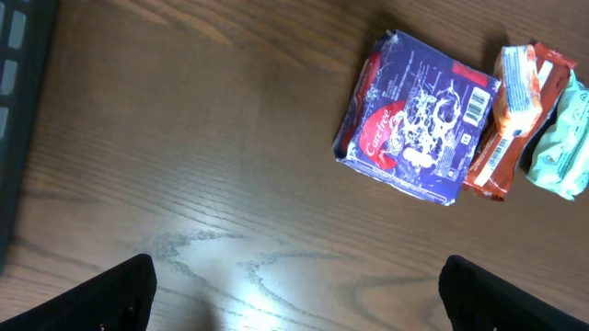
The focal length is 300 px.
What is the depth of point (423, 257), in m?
0.339
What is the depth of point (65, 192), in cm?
28.7
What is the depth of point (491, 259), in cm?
34.9
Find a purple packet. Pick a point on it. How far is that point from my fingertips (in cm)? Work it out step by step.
Where the fingertips would meet: pixel (294, 271), depth ≈ 9.5 cm
Purple packet: pixel (408, 137), depth ≈ 25.8 cm
Ahead = object depth - fingertip depth = 25.8 - 9.5 = 16.3 cm
Right of the fingertips ≈ 9.7 cm
Down from the fingertips ≈ -5.8 cm
Total distance = √(ahead² + right² + down²) = √(16.3² + 9.7² + (-5.8)²) = 19.8 cm
